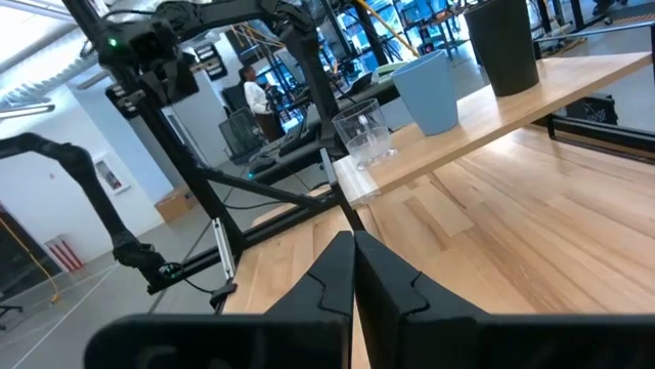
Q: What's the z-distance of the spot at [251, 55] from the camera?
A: 4153 mm
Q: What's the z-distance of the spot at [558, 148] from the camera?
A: 584 mm
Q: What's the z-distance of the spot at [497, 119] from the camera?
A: 435 mm
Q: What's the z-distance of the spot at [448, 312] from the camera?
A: 58 mm
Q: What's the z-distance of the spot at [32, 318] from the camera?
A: 3840 mm
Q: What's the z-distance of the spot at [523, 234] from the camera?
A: 438 mm
